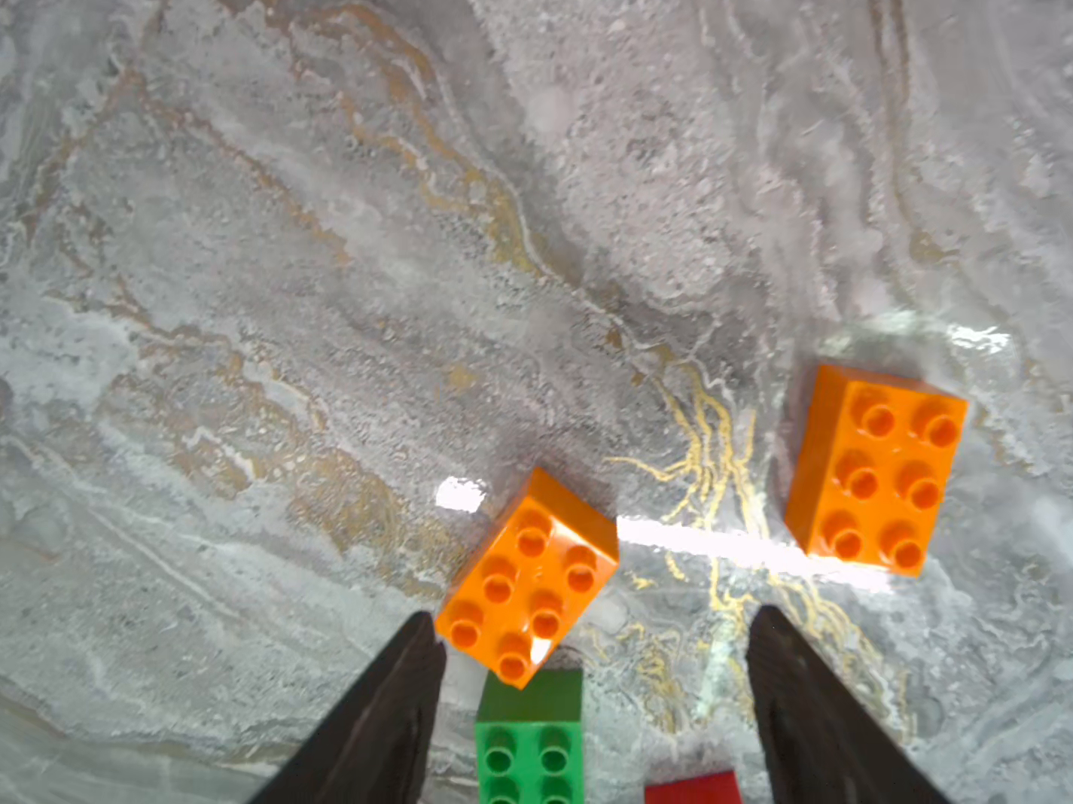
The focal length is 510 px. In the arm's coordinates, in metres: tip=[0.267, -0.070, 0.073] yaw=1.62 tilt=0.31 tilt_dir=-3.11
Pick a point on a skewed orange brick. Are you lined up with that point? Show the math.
Skewed orange brick: at (527, 578)
Going straight down, the gripper lands at: (596, 487)
Error right in the image ≈ -0.019 m
Error up in the image ≈ -0.017 m
Image right, in the arm's axes = (cos(yaw), sin(yaw)) = (cos(1.62), sin(1.62)) = (-0.049, 0.999)
Image up, in the arm's axes = (-sin(yaw), cos(yaw)) = (-0.999, -0.049)
Move = error right * image right + error up * image up = -0.019 * (-0.049, 0.999) + (-0.017) * (-0.999, -0.049) = (0.018, -0.018) m
Goal = tip + move = (0.267, -0.070) + (0.018, -0.018) = (0.285, -0.088) m
Length of the move = sqrt(0.018^2 + (-0.018)^2) = 0.025 m
Lined up (within 0.02 m)? 0.025 >= 0.02, so no
